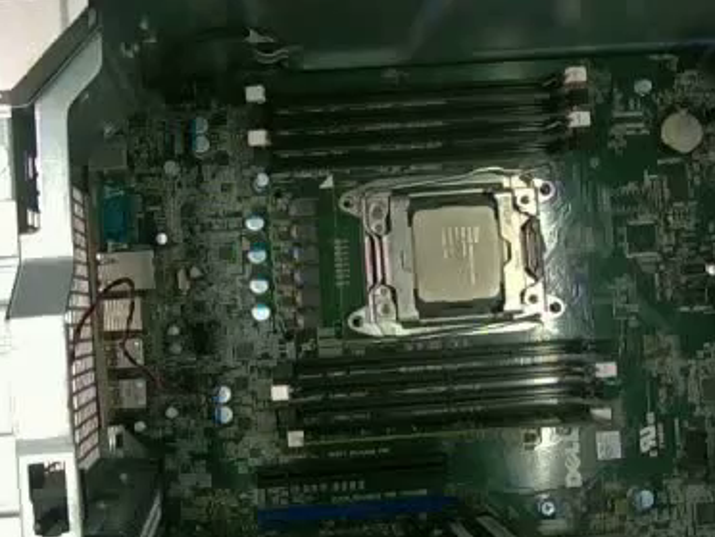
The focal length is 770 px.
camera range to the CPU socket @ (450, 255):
36.1 centimetres
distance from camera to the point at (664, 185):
38.7 centimetres
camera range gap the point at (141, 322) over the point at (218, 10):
4.5 centimetres
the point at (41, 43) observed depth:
20.2 centimetres
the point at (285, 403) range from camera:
34.5 centimetres
